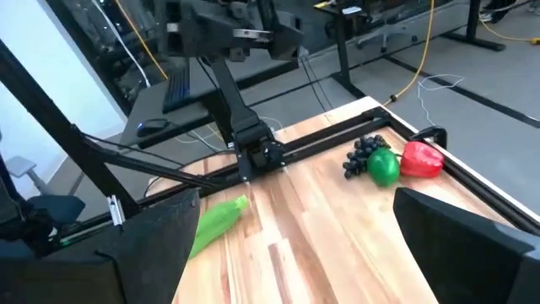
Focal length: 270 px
Operator: Need depth of the red pepper at pixel 423,160 from the camera. Report lengths in mm. Number only.
Robot: 566
Operator: For a two-finger grasp, how wide is the green pepper at pixel 383,164 in mm? Number only.
Robot: 65
Operator: In this picture, how far from the camera is the green pepper at pixel 383,164 in mm? Number only.
Robot: 582
